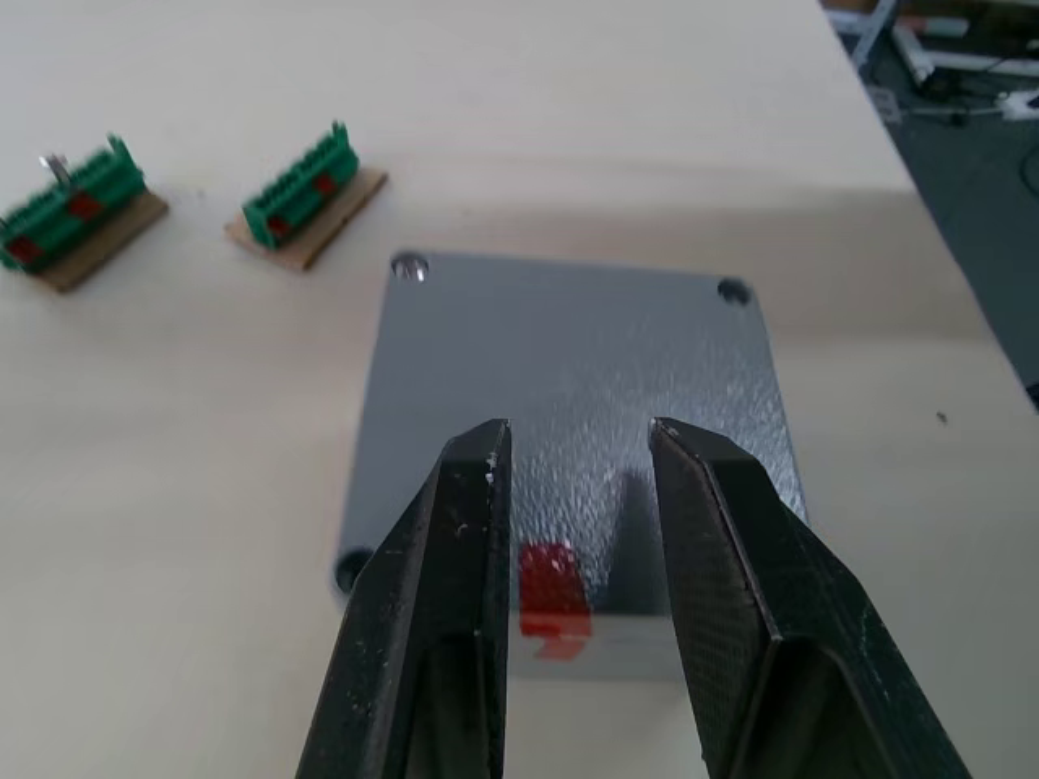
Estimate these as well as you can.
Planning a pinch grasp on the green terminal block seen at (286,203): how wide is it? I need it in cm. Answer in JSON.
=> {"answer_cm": 1.4}
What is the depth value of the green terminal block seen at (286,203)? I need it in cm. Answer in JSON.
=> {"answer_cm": 18.6}
